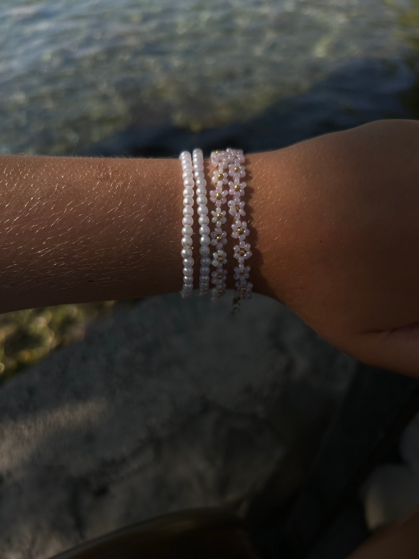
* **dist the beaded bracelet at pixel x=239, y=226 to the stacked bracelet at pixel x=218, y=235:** 0.3 inches.
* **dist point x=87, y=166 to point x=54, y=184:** 0.6 inches.
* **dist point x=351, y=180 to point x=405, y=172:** 0.7 inches.
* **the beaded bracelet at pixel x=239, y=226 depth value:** 9.6 inches.
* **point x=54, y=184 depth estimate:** 9.2 inches.
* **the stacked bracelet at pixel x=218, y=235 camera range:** 9.6 inches.
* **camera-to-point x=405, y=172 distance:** 9.2 inches.
